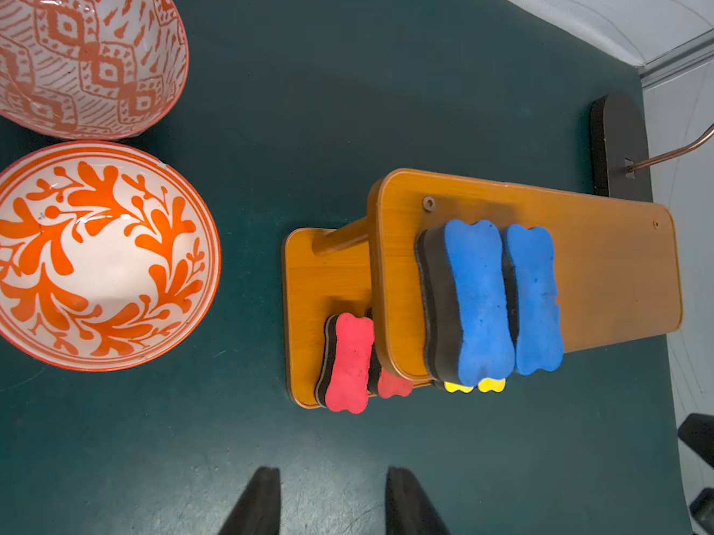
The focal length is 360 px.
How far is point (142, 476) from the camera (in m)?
0.239
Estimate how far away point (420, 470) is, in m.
0.339
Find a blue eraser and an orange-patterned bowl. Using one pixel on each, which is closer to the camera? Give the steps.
Blue eraser: at (529, 243), depth ~ 18.3 cm
Orange-patterned bowl: at (94, 250), depth ~ 22.5 cm
Comparison: 18.3 < 22.5
Closer to the camera: blue eraser
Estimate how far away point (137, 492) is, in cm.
23.7
